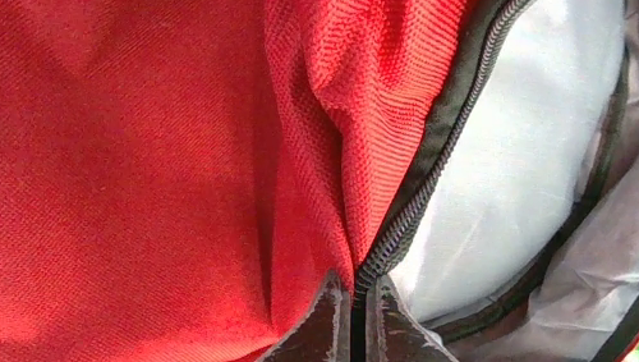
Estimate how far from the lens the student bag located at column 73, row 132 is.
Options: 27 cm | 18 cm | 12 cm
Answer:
18 cm
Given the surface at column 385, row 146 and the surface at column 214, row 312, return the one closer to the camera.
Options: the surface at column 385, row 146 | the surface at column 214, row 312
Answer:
the surface at column 385, row 146
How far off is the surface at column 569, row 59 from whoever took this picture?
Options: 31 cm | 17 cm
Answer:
31 cm
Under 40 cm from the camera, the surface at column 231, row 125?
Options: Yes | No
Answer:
Yes
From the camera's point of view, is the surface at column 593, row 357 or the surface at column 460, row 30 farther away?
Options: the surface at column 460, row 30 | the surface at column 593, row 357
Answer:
the surface at column 593, row 357
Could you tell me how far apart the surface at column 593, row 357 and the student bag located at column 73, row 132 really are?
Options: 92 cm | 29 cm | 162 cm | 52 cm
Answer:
29 cm
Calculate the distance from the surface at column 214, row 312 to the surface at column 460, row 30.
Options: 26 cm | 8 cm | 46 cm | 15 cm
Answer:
15 cm
